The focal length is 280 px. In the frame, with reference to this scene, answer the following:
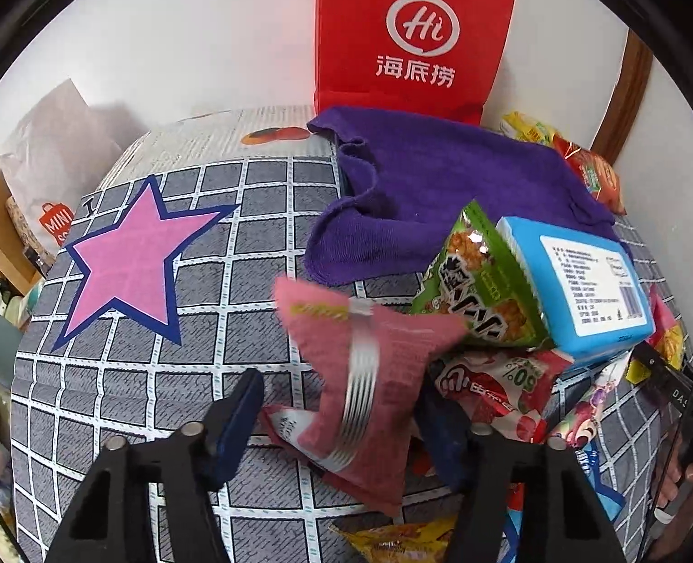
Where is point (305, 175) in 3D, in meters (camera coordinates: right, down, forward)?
(-0.036, -0.096, 0.238)

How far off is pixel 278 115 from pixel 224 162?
15.6 centimetres

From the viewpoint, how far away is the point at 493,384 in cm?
10.8

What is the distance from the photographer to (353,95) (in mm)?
282

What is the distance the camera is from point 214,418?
0.073 meters

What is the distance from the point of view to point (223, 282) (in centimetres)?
16.7

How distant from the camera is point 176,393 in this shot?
122 millimetres

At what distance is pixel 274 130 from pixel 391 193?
0.188 m

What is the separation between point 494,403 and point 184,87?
0.514 meters

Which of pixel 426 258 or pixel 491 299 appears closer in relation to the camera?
pixel 491 299

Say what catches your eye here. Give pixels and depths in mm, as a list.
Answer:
- pink star (127,259): 171 mm

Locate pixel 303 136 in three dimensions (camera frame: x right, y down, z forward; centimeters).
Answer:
(-4.8, -17.0, 29.3)

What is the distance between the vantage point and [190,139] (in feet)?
0.951

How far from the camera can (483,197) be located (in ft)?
0.813

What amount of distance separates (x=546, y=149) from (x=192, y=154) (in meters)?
0.477

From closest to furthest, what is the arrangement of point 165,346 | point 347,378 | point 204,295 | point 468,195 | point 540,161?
1. point 347,378
2. point 165,346
3. point 204,295
4. point 468,195
5. point 540,161

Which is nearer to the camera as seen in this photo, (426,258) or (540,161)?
(426,258)

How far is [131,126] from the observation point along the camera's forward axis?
1.028ft
